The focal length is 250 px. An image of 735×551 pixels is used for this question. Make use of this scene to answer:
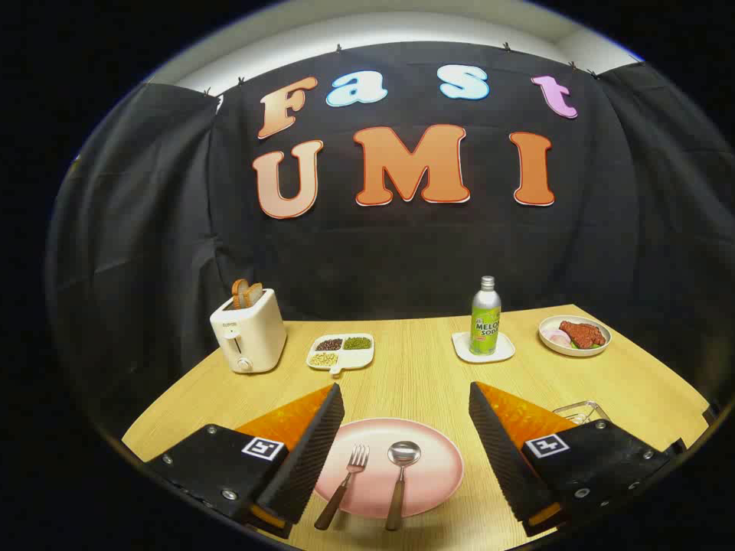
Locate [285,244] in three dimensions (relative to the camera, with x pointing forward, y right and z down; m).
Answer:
(0.839, -0.286, -0.124)

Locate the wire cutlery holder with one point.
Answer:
[582,413]

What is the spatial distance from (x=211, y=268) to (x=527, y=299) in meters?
1.198

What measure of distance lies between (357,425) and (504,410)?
28.0 centimetres

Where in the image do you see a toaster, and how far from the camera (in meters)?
(247, 334), 0.460 meters

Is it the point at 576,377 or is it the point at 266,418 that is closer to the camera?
the point at 266,418

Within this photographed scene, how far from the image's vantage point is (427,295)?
2.567ft

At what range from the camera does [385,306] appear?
2.701 feet

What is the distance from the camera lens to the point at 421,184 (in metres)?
0.689

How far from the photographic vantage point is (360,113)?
654 millimetres

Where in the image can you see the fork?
[344, 483]

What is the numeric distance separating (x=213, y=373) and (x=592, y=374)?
0.842 meters

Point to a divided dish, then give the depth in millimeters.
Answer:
(340, 350), 549 millimeters

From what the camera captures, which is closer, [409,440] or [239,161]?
[409,440]

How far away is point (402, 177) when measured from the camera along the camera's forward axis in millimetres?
695

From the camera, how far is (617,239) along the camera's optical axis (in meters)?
0.574

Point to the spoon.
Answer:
(400,477)

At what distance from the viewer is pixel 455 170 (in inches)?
25.77

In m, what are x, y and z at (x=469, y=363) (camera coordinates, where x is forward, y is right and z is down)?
(0.458, 0.207, 0.209)

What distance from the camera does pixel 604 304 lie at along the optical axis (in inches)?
25.46

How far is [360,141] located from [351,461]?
88.3cm

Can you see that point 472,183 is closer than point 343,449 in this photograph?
No

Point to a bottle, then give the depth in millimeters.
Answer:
(486, 317), 441 millimeters
